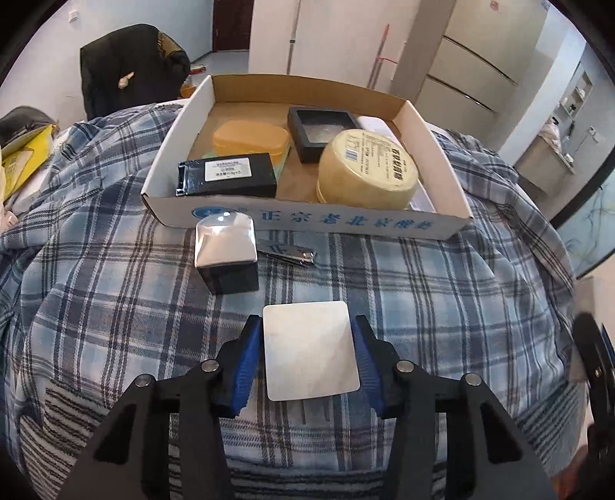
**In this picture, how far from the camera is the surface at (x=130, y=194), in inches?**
6.0 in

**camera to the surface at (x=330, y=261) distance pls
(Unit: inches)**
6.2 in

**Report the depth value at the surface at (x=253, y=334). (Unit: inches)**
3.9 in

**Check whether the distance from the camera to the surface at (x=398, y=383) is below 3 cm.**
no

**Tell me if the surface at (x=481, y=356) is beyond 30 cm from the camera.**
no

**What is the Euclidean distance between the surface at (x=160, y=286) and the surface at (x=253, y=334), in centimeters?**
7.8 cm

